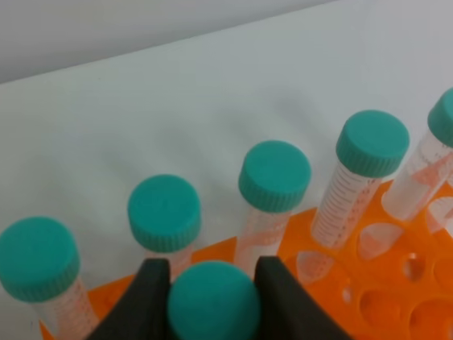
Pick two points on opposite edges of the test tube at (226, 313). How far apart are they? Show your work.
Actual size: about 2.0 cm
Opposite edges: (167, 313), (260, 313)
Apparent size = 260 - 167 = 93 px
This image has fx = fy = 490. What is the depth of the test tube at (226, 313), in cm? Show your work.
Depth = focal length * actual size / apparent size = 490 * 2.0 / 93 = 10.5 cm
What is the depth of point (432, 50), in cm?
34.2
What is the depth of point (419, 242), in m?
0.202
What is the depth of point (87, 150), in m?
0.284
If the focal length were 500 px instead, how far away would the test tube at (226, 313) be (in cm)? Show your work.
Depth = focal length * actual size / apparent size = 500 * 2.0 / 93 = 10.8 cm
